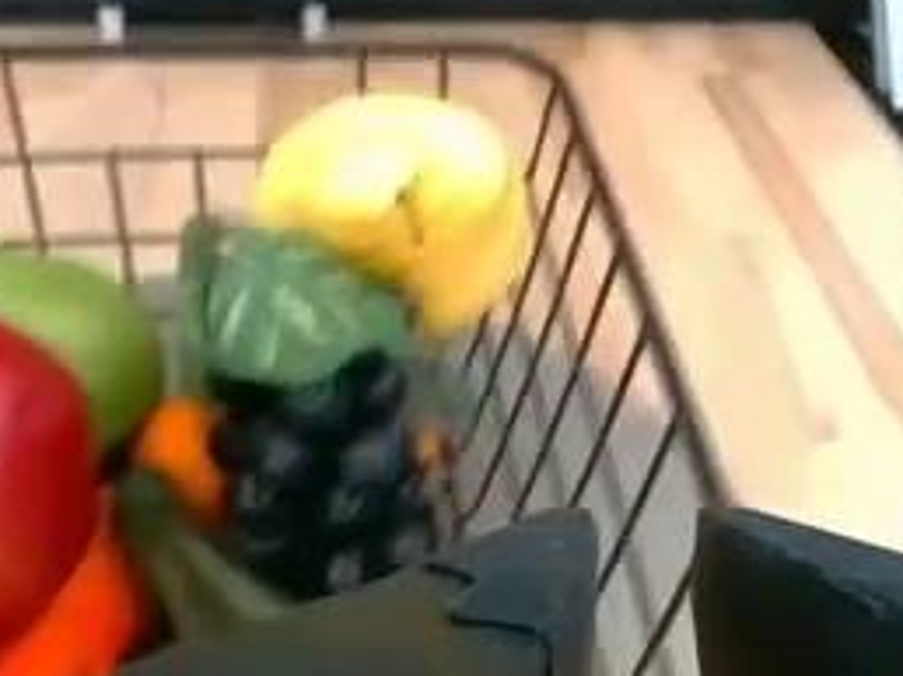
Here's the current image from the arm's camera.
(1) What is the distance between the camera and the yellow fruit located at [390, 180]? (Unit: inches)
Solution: I'd say 11.6 in.
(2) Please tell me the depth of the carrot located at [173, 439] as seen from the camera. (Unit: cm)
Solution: Looks like 28.5 cm.
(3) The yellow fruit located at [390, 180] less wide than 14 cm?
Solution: yes
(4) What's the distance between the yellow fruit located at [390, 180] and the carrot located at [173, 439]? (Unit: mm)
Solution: 86 mm
